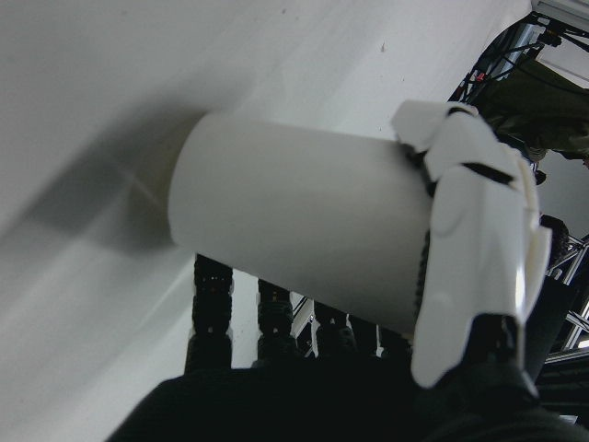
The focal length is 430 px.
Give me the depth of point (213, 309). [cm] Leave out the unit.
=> 20.9
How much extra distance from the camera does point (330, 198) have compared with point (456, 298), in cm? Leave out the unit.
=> 12.8
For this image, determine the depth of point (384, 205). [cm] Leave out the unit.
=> 18.9
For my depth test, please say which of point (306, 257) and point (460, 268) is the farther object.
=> point (306, 257)
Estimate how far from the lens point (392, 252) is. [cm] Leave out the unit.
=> 16.5
